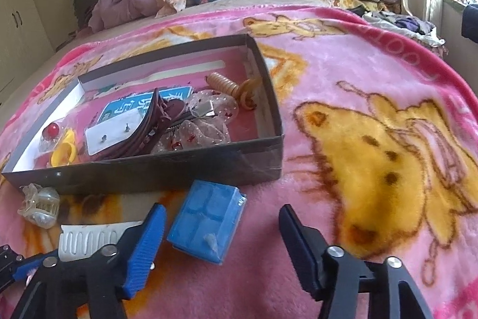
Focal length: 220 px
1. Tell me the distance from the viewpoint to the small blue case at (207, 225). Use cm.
10.9 centimetres
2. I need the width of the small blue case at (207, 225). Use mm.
33 millimetres
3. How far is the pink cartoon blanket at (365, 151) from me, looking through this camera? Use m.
0.142 metres
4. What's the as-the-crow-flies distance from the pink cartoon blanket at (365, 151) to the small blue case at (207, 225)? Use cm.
13.0 centimetres
